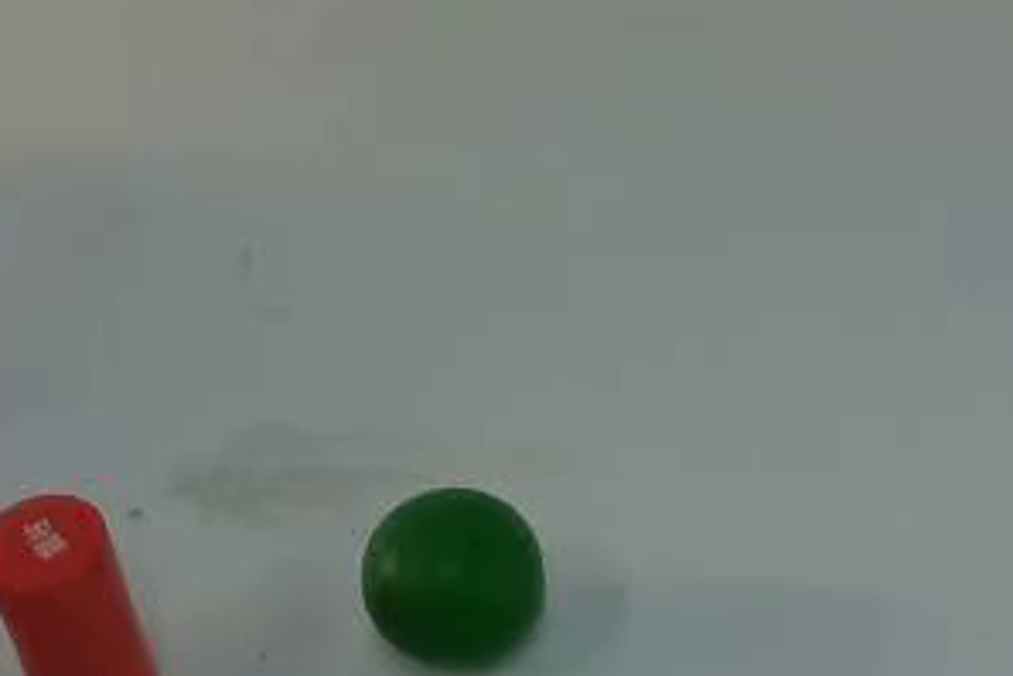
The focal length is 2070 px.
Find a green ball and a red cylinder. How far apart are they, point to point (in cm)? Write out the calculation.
Green ball: at (455, 558), depth: about 49.4 cm
Red cylinder: at (46, 551), depth: about 46.6 cm
Difference across the image: about 9.0 cm
Depth difference = 49.4 - 46.6 = 2.8 cm
Straight-line distance = sqrt(difference across the image^2 + depth difference^2) = sqrt(9.0^2 + 2.8^2) = 9.4 cm
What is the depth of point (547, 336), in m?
0.598
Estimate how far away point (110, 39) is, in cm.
70.5
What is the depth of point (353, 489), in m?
0.560
